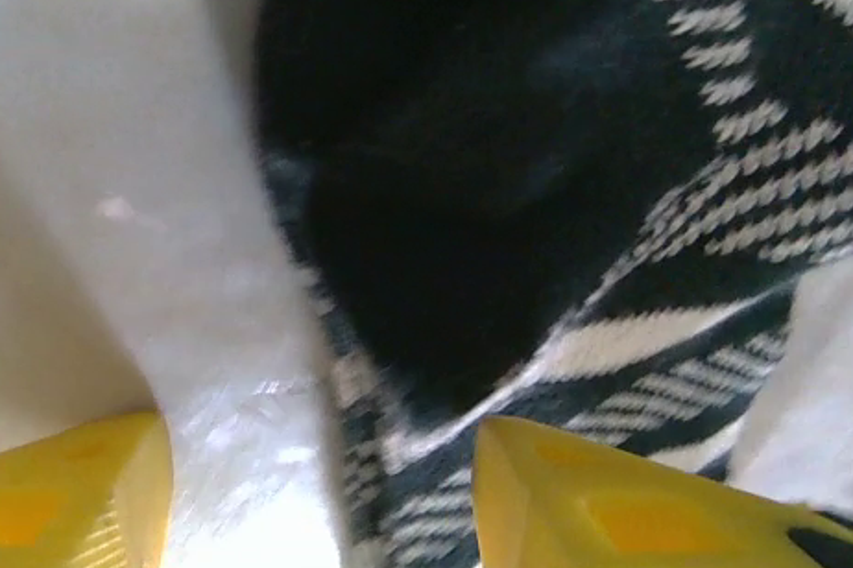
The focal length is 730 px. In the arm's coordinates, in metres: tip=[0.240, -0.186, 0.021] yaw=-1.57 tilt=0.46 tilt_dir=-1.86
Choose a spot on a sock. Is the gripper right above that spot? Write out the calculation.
Sock: at (534, 106)
Going straight down, the gripper lands at: (296, 399)
Offset right in the image ≈ 0.023 m
Offset up in the image ≈ 0.045 m
Image right, in the arm's axes = (cos(yaw), sin(yaw)) = (cos(-1.57), sin(-1.57)) = (0.001, -1.000)
Image up, in the arm's axes = (-sin(yaw), cos(yaw)) = (1.000, 0.001)
Move = offset right × image right + offset up × image up = 0.023 × (0.001, -1.000) + 0.045 × (1.000, 0.001) = (0.045, -0.023) m
Goal = tip + move = (0.240, -0.186) + (0.045, -0.023) = (0.285, -0.209) m
Length of the move = √(0.045² + (-0.023)²) = 0.051 m
Lined up (within 0.02 m)? 0.051 ≥ 0.02, so no
